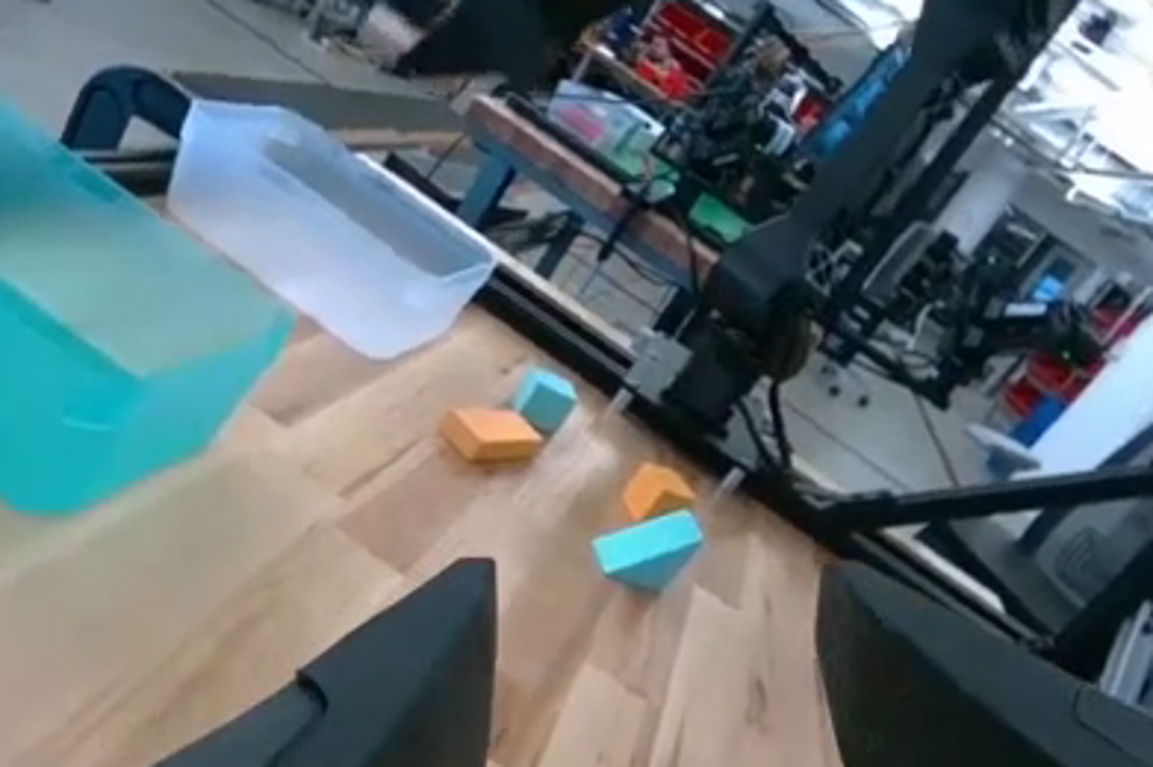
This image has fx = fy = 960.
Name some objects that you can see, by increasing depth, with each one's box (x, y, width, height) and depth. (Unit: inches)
1. blue block: [593, 510, 109, 83], 20.4 in
2. orange block: [439, 407, 104, 56], 21.1 in
3. clear plastic bin: [168, 103, 327, 257], 21.6 in
4. orange block: [622, 463, 74, 59], 23.1 in
5. blue block: [510, 369, 65, 68], 24.3 in

